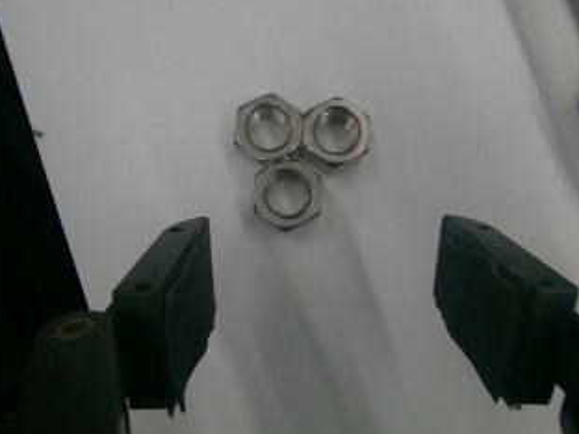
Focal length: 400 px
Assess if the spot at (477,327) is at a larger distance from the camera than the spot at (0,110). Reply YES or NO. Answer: NO
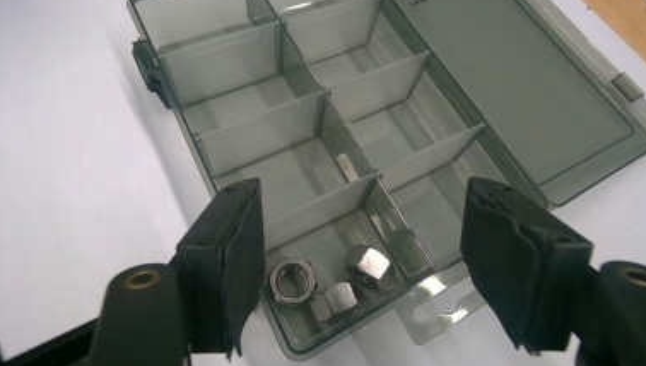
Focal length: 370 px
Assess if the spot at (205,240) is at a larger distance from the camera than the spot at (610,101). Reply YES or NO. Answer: NO
